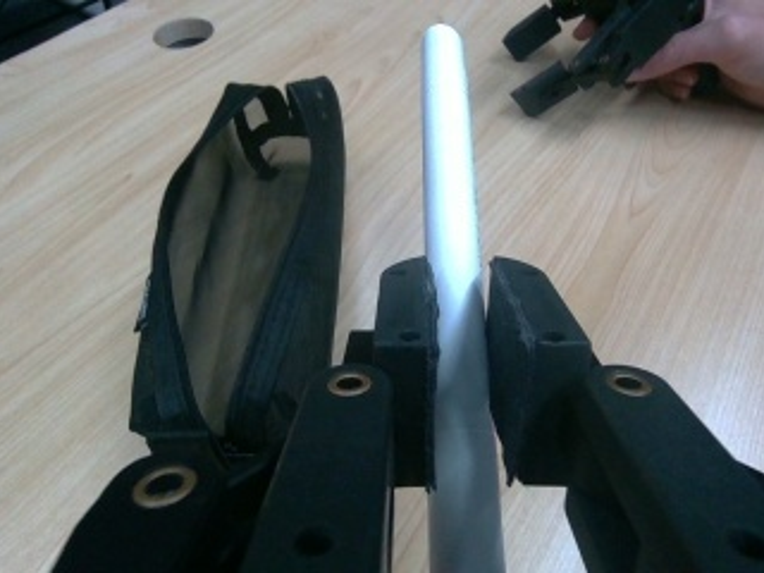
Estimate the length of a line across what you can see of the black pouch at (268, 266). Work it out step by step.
Real span ≈ 7.1 cm
Edge pixels: (154, 257), (338, 273)
Span in the image = √((338 − 154)² + (273 − 257)²) = 185 px
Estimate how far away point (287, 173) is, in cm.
33.6
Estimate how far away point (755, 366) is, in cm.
25.7
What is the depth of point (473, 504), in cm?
8.8
